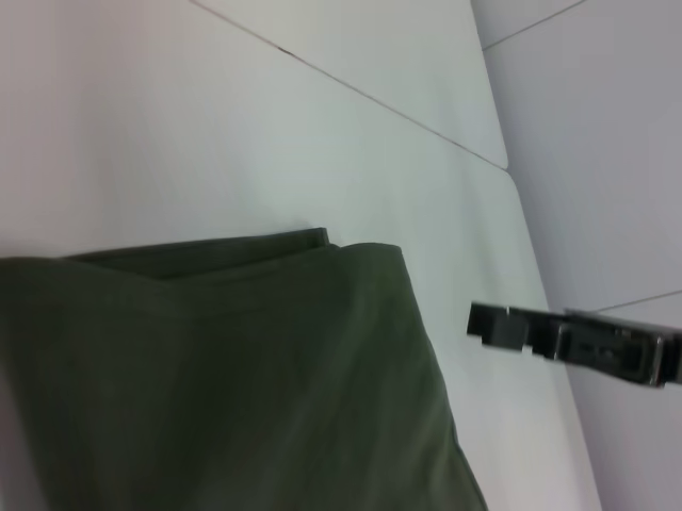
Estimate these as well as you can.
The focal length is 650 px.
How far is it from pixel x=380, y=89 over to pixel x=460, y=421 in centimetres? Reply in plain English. 29.4 cm
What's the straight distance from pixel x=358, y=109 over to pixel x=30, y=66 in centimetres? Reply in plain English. About 29.4 cm, straight-line.
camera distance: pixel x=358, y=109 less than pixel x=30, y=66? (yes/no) No
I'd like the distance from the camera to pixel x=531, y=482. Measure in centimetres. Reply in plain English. 60.0 cm.
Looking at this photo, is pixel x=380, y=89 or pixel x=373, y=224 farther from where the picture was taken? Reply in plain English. My answer is pixel x=380, y=89.
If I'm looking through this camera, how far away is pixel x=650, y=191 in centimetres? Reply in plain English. Depth: 77.4 cm.
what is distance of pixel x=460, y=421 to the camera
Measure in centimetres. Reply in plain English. I'd estimate 52.0 cm.
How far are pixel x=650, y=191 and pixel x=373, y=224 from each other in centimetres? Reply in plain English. Best guess: 44.3 cm.
